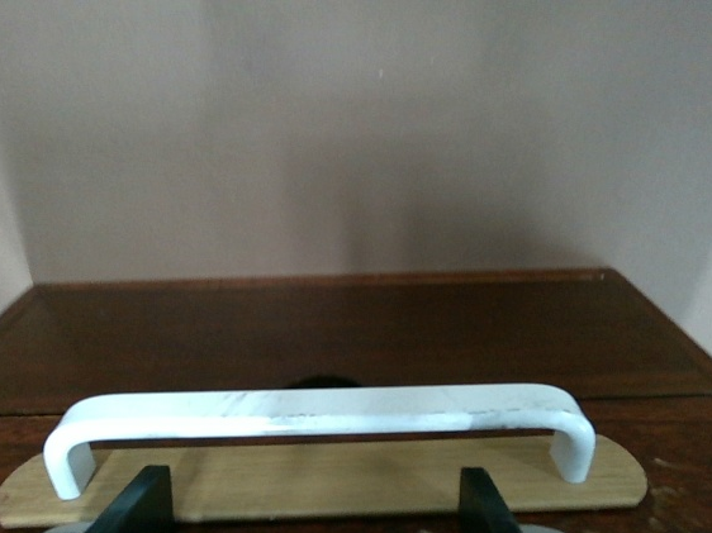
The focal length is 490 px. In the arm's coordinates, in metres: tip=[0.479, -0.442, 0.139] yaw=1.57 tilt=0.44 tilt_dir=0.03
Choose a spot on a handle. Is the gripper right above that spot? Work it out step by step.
Handle: pixel (304, 412)
Spot straight below the gripper: (315, 494)
Offset right in the image ~ -0.001 m
Offset up in the image ~ 0.042 m
Image right, in the arm's axes = (cos(yaw), sin(yaw)) = (cos(1.57), sin(1.57)) = (0.001, 1.000)
Image up, in the arm's axes = (-sin(yaw), cos(yaw)) = (-1.000, 0.001)
Move = offset right * image right + offset up * image up = -0.001 * (0.001, 1.000) + 0.042 * (-1.000, 0.001) = (-0.042, -0.001) m
Target = tip + move = (0.479, -0.442) + (-0.042, -0.001) = (0.437, -0.443) m
Length of the move = sqrt((-0.042)**2 + (-0.001)**2) = 0.042 m
Lined up (within 0.02 m)? 0.042 >= 0.02, so no
